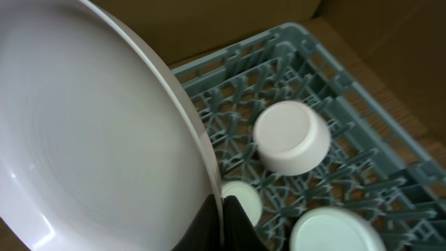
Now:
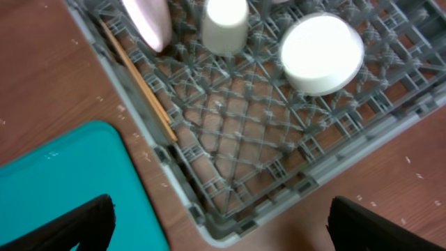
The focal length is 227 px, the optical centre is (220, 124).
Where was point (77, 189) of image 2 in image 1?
out of view
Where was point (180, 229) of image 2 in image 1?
out of view
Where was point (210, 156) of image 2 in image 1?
out of view
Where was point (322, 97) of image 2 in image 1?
out of view
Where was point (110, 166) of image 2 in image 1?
out of view
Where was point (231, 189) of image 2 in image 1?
out of view
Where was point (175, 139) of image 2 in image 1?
out of view
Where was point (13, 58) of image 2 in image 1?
out of view
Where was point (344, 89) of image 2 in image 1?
out of view
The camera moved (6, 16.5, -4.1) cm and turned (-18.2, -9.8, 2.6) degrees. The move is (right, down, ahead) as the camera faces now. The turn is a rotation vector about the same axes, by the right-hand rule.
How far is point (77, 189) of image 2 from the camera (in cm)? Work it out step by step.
In image 1: out of view, so can't triangulate
Depth ~ 41.7 cm
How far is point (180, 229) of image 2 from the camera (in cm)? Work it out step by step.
In image 1: out of view, so can't triangulate
Depth ~ 39.7 cm
